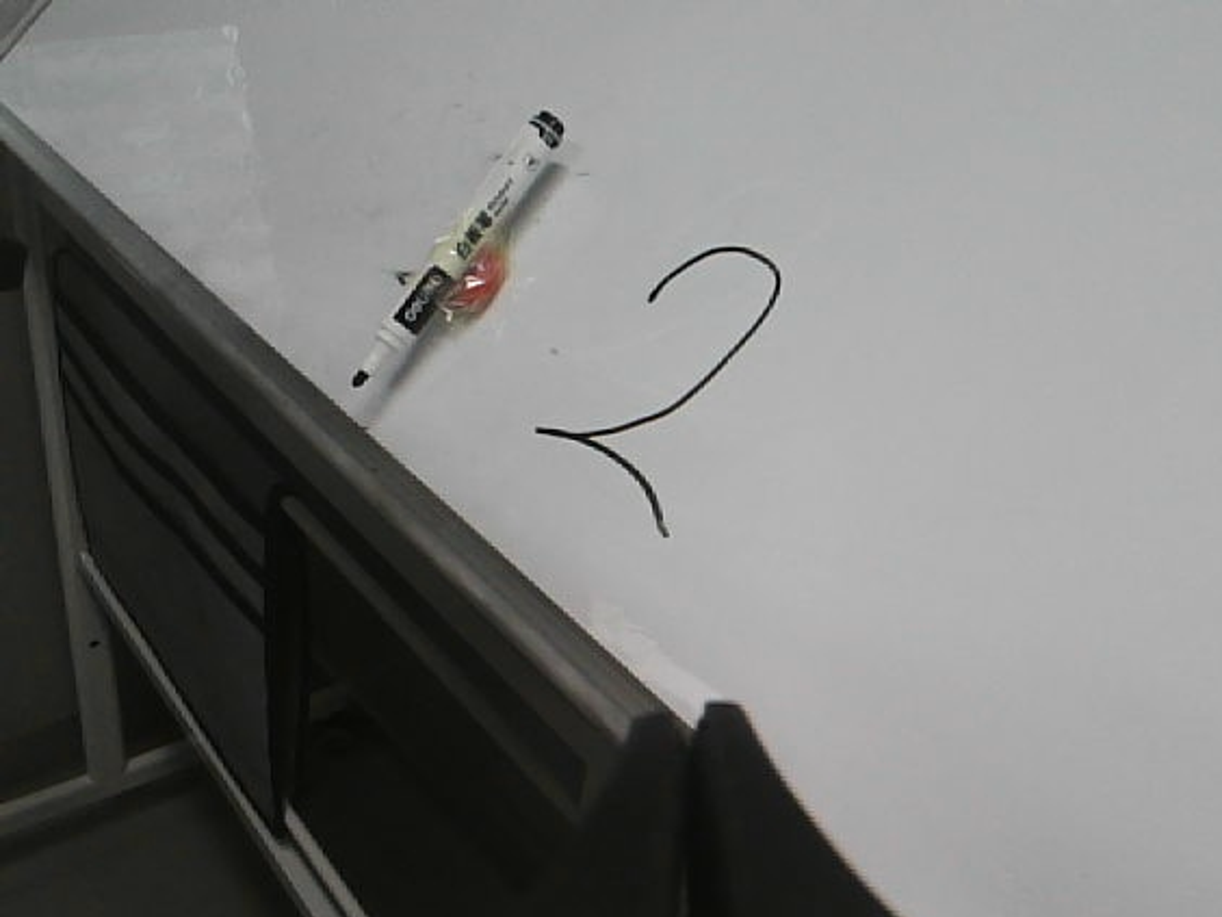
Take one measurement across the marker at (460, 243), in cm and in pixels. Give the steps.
Physical size ≈ 14.4 cm
Edges: (353, 386), (556, 118)
Apparent size = √((556 - 353)² + (386 - 118)²) = 336 px
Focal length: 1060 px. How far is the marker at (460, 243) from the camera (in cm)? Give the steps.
Depth = focal length · physical size / apparent size = 1060 · 14.4 / 336 = 45.4 cm
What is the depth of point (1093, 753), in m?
0.274
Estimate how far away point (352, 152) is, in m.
0.541
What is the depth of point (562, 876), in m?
0.080
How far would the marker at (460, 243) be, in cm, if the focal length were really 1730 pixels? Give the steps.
Depth = focal length · physical size / apparent size = 1730 · 14.4 / 336 = 74.1 cm
